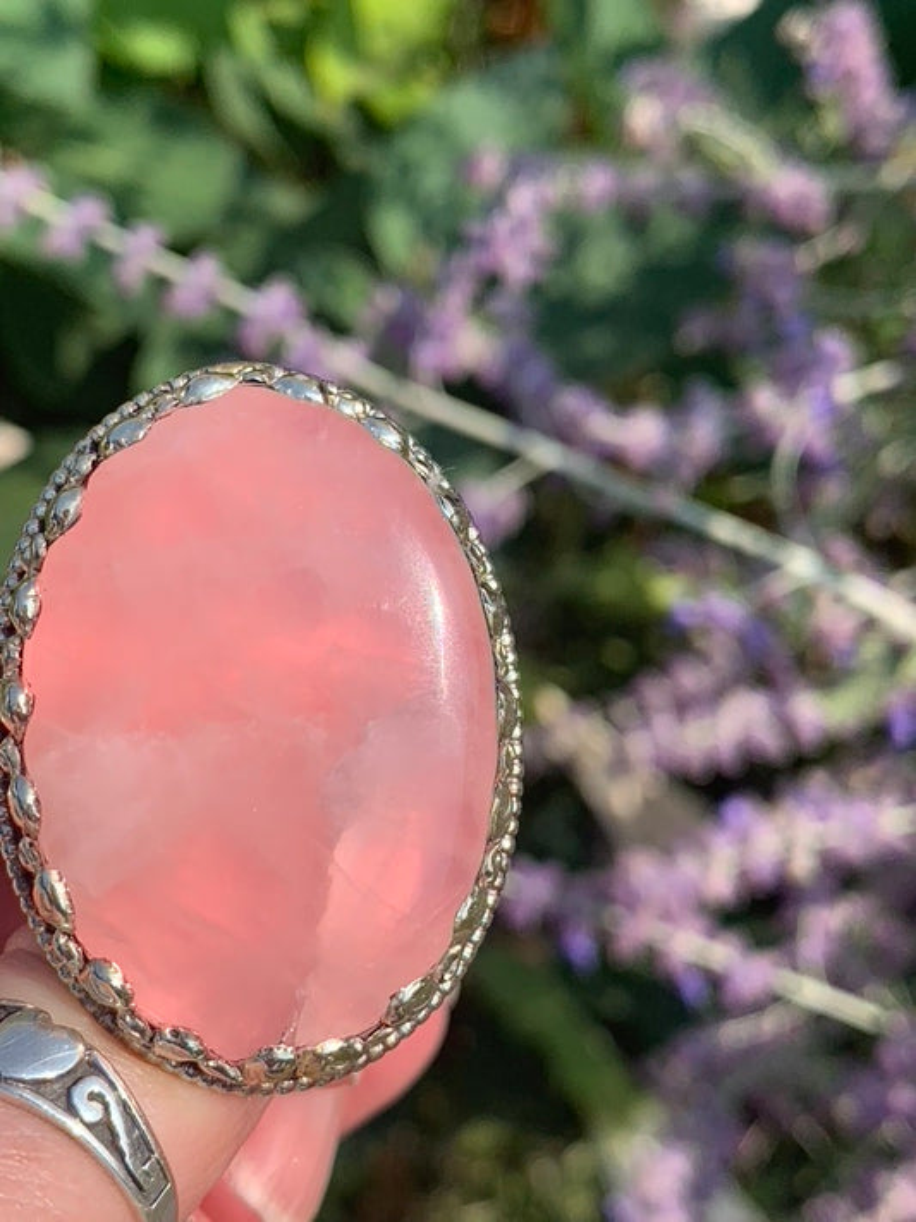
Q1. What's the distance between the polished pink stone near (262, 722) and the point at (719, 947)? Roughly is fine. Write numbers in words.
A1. seven centimetres

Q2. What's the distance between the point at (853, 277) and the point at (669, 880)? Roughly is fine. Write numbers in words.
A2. seven centimetres

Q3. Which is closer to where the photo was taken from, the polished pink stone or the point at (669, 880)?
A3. the polished pink stone

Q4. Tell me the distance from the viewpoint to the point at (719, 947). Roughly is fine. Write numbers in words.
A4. twenty centimetres

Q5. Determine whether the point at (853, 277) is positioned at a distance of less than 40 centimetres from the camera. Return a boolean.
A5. true

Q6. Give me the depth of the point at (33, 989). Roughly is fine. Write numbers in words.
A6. sixteen centimetres

